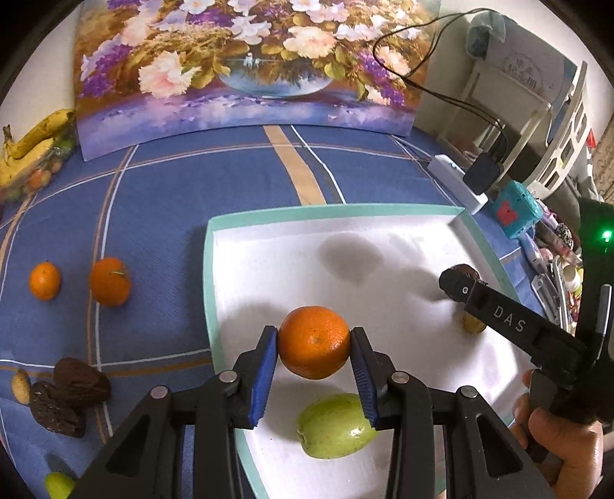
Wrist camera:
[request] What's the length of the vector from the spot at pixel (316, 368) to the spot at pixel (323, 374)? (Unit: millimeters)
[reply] 7 millimeters.
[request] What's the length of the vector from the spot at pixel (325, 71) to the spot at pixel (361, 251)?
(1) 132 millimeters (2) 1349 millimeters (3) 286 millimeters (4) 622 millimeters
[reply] 3
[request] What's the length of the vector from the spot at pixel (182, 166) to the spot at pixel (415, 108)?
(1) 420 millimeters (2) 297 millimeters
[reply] 1
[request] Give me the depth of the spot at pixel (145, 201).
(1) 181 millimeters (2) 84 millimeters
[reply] 1
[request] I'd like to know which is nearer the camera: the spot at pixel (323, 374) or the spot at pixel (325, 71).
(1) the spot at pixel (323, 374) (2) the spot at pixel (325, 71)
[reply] 1
